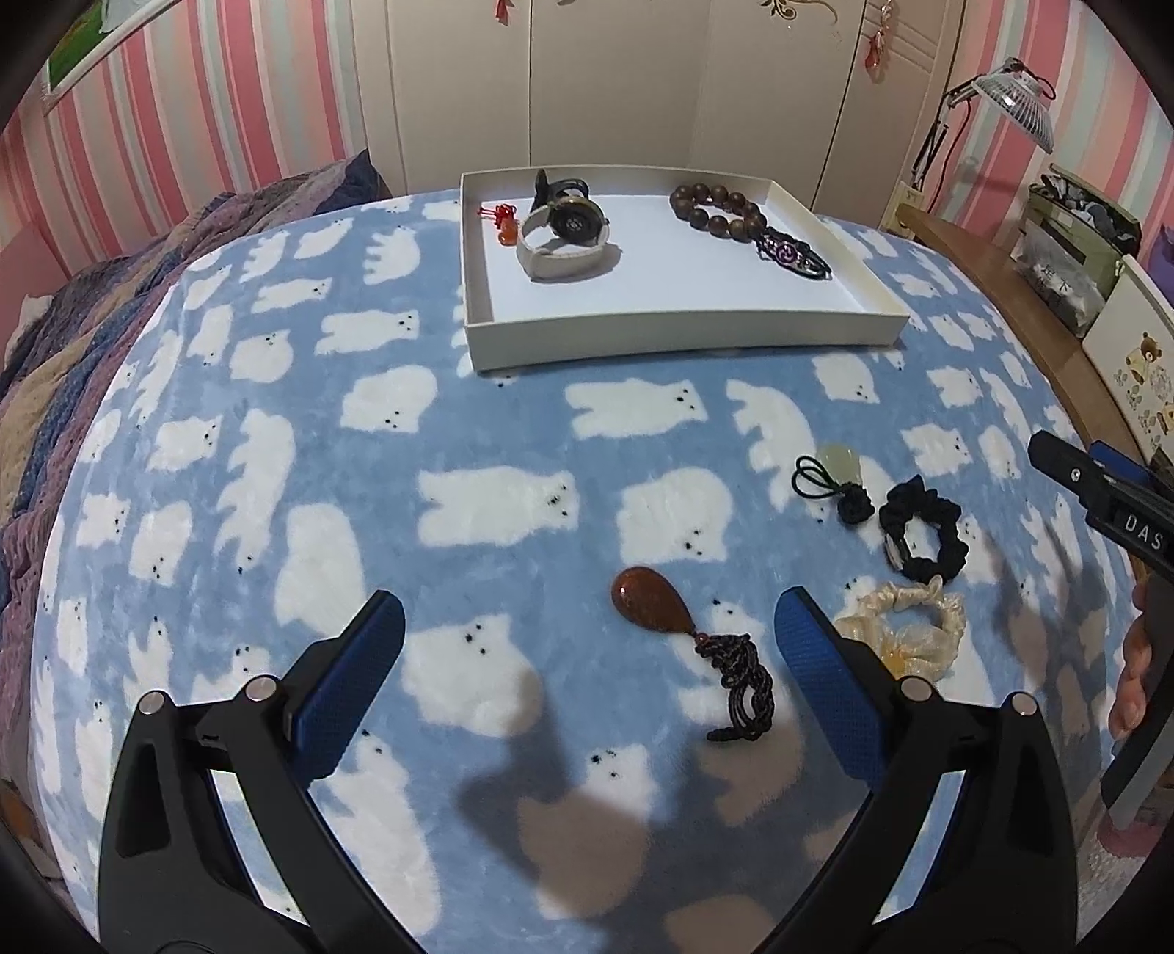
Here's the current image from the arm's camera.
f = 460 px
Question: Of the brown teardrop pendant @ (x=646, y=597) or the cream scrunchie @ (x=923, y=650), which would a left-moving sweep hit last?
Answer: the brown teardrop pendant

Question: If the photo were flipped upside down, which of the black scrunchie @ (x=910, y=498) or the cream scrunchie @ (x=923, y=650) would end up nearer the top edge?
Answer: the cream scrunchie

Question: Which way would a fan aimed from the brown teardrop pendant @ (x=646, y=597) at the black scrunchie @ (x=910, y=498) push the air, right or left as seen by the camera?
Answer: right

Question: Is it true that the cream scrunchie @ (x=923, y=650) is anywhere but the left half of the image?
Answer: yes

